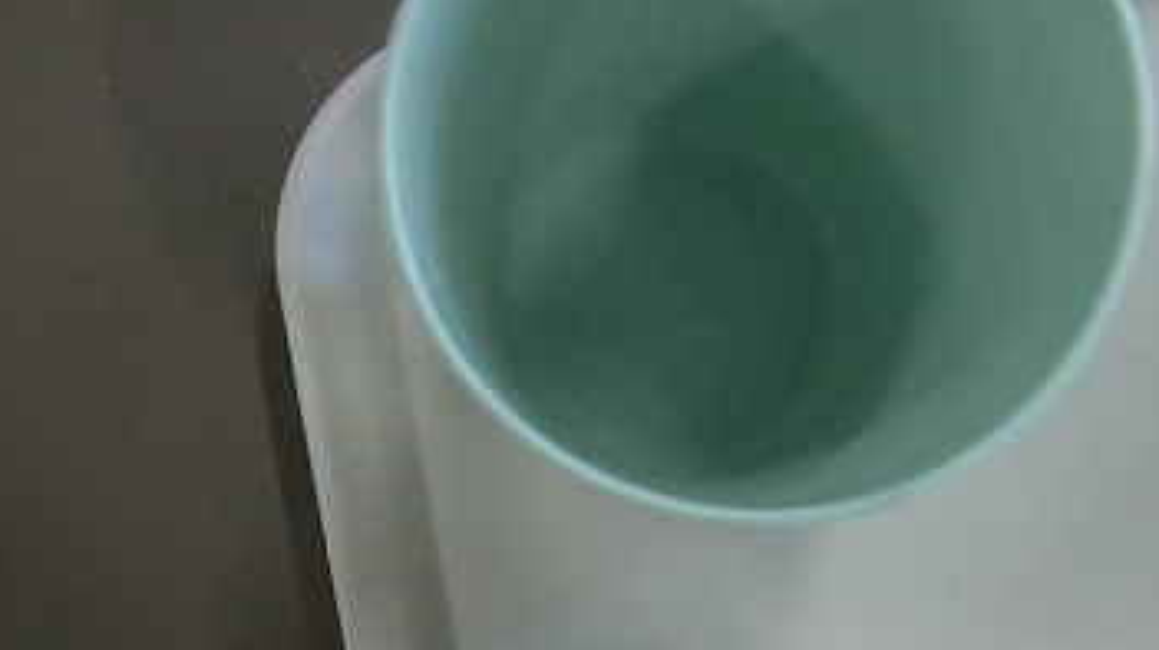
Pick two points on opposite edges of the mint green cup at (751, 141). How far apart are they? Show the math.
Actual span ≈ 7.6 cm
Opposite edges: (385, 120), (1147, 164)
Apparent span = sqrt((1147 - 385)^2 + (164 - 120)^2) = 763 px
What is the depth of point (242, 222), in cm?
23.4
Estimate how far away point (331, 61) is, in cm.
23.5
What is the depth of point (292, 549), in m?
0.233
